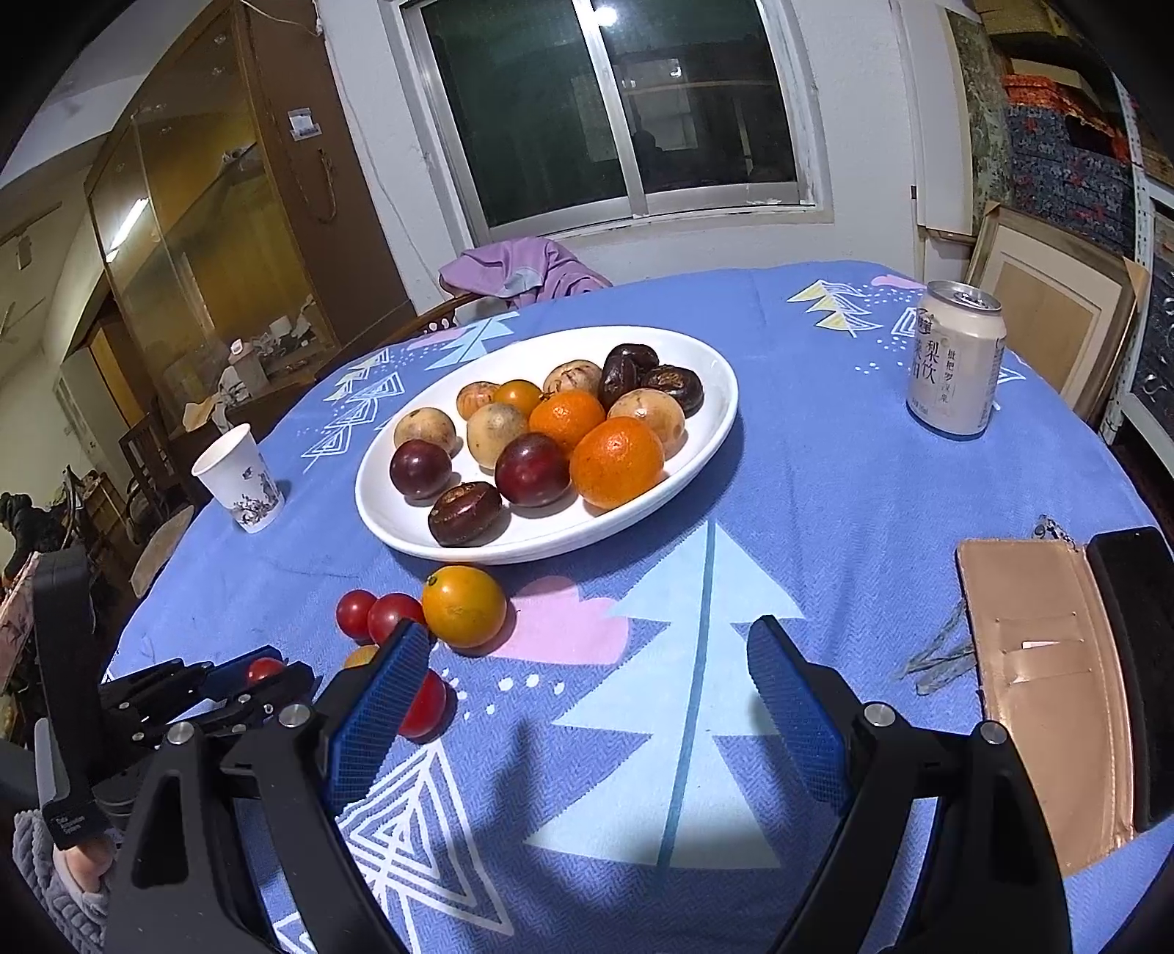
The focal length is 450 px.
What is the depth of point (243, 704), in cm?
13.9
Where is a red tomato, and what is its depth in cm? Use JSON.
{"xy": [352, 610], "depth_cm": 20.5}
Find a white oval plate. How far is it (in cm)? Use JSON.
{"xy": [507, 548], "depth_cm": 19.0}
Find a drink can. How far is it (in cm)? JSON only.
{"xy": [960, 339], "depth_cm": 18.1}
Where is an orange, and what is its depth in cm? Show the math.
Pixel: (617, 461)
Edge pixels: (578, 490), (655, 434)
Apparent size = sqrt((655 - 578)^2 + (490 - 434)^2) = 95 px
Actual size: about 4.6 cm
Depth = focal length * actual size / apparent size = 450 * 4.6 / 95 = 21.8 cm
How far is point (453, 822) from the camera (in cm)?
13.7
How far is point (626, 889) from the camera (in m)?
0.108
